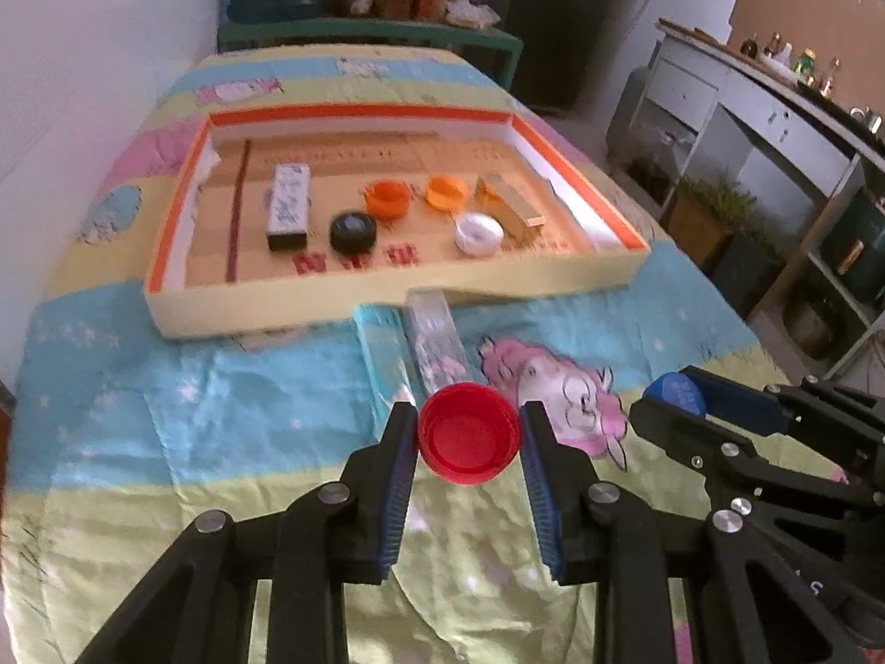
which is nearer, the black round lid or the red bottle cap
the red bottle cap
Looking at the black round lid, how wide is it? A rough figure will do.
3 cm
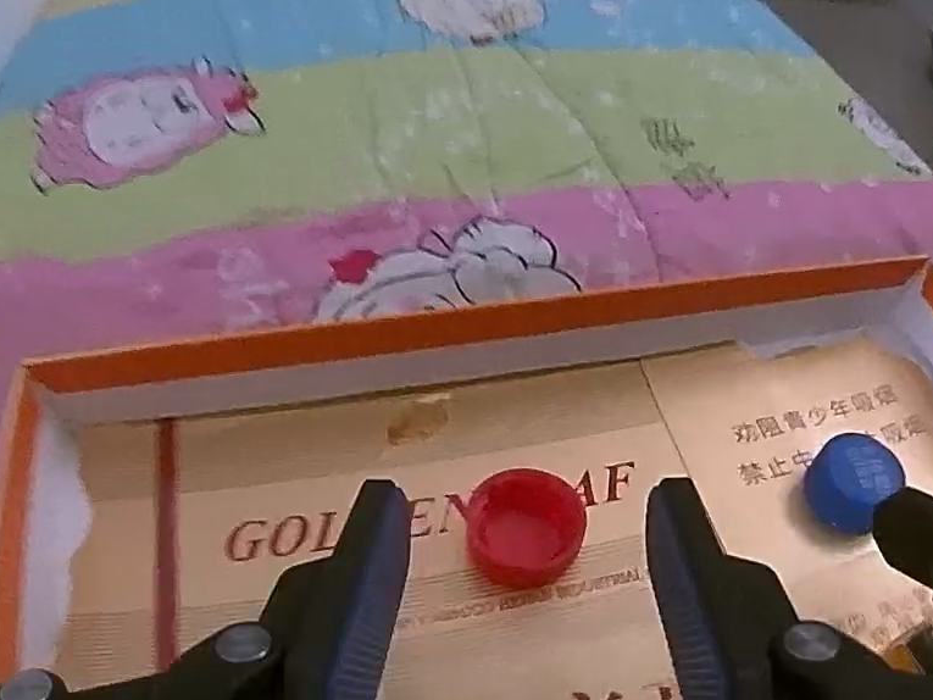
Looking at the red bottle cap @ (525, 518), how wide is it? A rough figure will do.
3 cm
